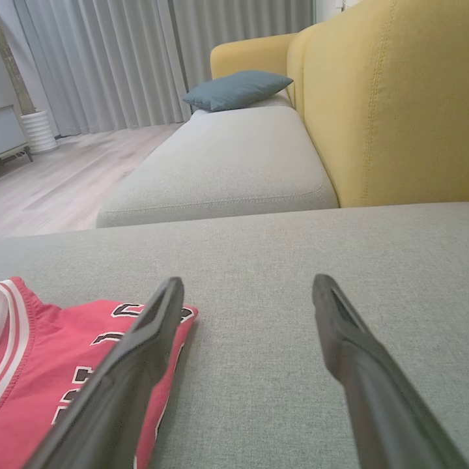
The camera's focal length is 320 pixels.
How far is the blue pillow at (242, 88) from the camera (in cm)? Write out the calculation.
Actual size: about 53.3 cm
Edges: (190, 104), (284, 76)
Size in the image = sqrt((284 - 190)^2 + (104 - 76)^2) = 98 px
Depth = focal length * actual size / size in the image = 320 * 53.3 / 98 = 174.0 cm
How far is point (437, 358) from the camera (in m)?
0.250
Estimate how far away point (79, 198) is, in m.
1.850
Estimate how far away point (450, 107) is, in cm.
50.2
